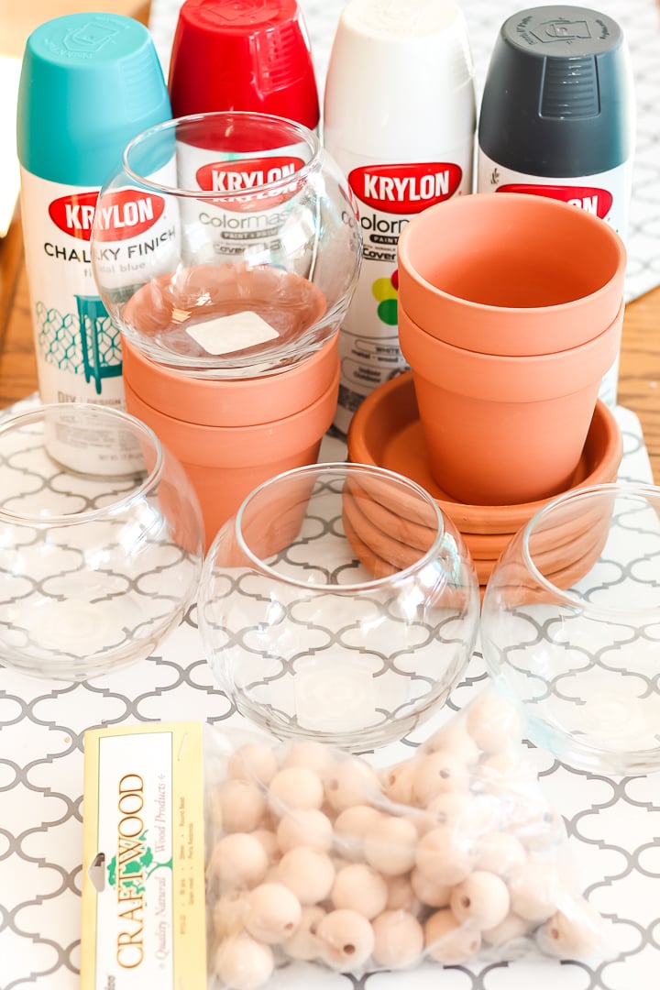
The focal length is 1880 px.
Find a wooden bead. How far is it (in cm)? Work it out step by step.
Pixel: (572, 929)
Endpoints: (543, 950), (598, 913)
Size in pixels = √((598 − 543)² + (950 − 913)²) = 66 px
Real size ≈ 2.2 cm
Distance from the camera = focal length × real size / size in pixels = 1880 × 2.2 / 66 = 62.7 cm
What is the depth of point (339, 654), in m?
0.69
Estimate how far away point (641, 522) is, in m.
0.77
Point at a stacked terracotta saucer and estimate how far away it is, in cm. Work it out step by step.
Pixel: (477, 523)
Endpoints: (348, 458), (613, 480)
Size in pixels = √((613 − 348)² + (480 − 458)²) = 266 px
Real size ≈ 11.0 cm
Distance from the camera = focal length × real size / size in pixels = 1880 × 11.0 / 266 = 77.7 cm
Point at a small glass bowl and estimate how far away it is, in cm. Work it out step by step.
Pixel: (338, 606)
Endpoints: (328, 463), (348, 749)
Size in pixels = √((348 − 328)² + (749 − 463)²) = 287 px
Real size ≈ 10.4 cm
Distance from the camera = focal length × real size / size in pixels = 1880 × 10.4 / 287 = 68.1 cm
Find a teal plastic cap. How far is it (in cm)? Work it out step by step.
Pixel: (86, 96)
Endpoints: (49, 180), (122, 16)
Size in pixels = √((122 − 49)² + (180 − 16)²) = 180 px
Real size ≈ 7.2 cm
Distance from the camera = focal length × real size / size in pixels = 1880 × 7.2 / 180 = 75.2 cm
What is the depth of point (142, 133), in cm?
75.3
